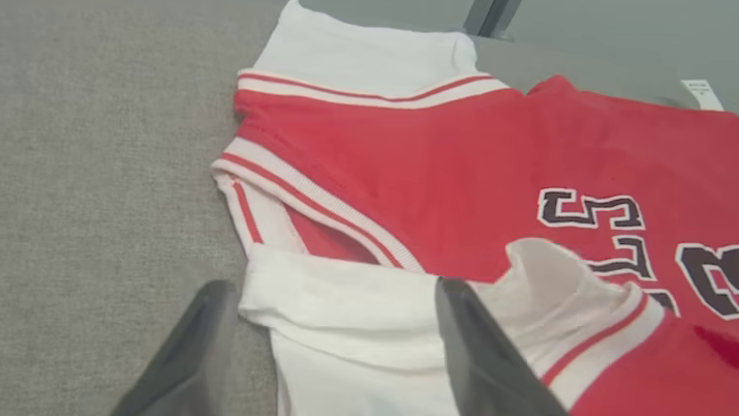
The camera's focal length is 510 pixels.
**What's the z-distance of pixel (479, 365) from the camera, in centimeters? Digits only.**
7.8

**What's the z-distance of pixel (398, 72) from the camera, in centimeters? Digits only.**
30.7

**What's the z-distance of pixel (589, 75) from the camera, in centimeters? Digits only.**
39.9

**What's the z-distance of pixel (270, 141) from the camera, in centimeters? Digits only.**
21.3

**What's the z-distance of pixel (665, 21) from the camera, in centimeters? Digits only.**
78.3

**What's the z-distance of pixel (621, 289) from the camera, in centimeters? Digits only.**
17.6

